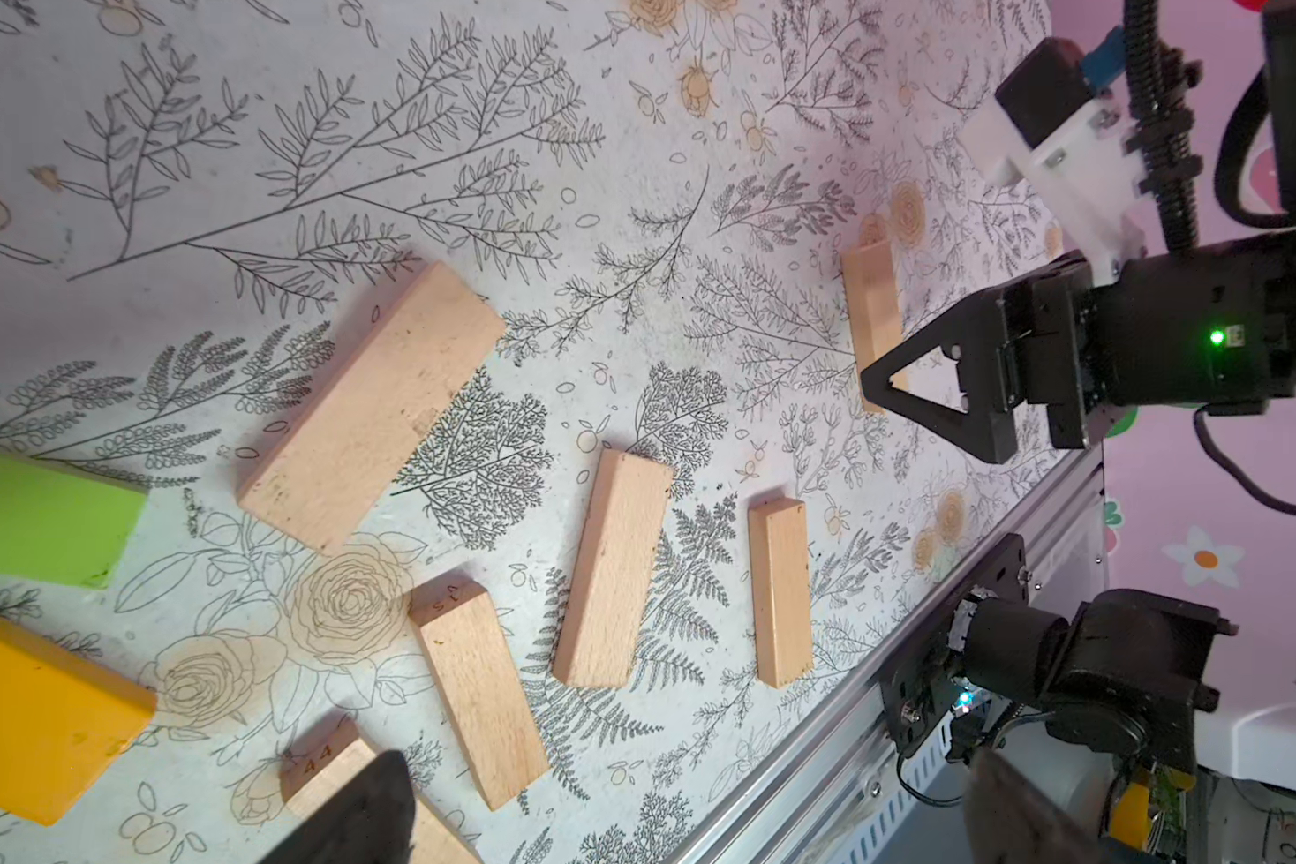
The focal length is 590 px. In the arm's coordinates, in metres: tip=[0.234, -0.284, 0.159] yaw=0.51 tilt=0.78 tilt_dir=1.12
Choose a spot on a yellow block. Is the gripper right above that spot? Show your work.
Yellow block: at (7, 721)
Going straight down, the gripper lands at: (431, 574)
Error right in the picture ~ -0.099 m
Error up in the picture ~ -0.012 m
Picture right, in the arm's axes = (cos(yaw), sin(yaw)) = (cos(0.51), sin(0.51)) = (0.873, 0.488)
Picture up, in the arm's axes = (-sin(yaw), cos(yaw)) = (-0.488, 0.873)
Move = error right * picture right + error up * picture up = -0.099 * (0.873, 0.488) + (-0.012) * (-0.488, 0.873) = (-0.081, -0.059) m
New position = tip + move = (0.234, -0.284) + (-0.081, -0.059) = (0.153, -0.343) m
Length of the move = sqrt((-0.081)**2 + (-0.059)**2) = 0.100 m
Lined up (within 0.02 m)? 0.100 >= 0.02, so no
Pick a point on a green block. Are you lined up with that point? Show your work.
Green block: at (42, 519)
Going straight down, the gripper lands at: (431, 574)
Error right in the picture ~ -0.091 m
Error up in the picture ~ 0.032 m
Picture right, in the arm's axes = (cos(yaw), sin(yaw)) = (cos(0.51), sin(0.51)) = (0.873, 0.488)
Picture up, in the arm's axes = (-sin(yaw), cos(yaw)) = (-0.488, 0.873)
Move = error right * picture right + error up * picture up = -0.091 * (0.873, 0.488) + 0.032 * (-0.488, 0.873) = (-0.095, -0.016) m
New position = tip + move = (0.234, -0.284) + (-0.095, -0.016) = (0.139, -0.300) m
Length of the move = sqrt((-0.095)**2 + (-0.016)**2) = 0.096 m
Lined up (within 0.02 m)? 0.096 >= 0.02, so no
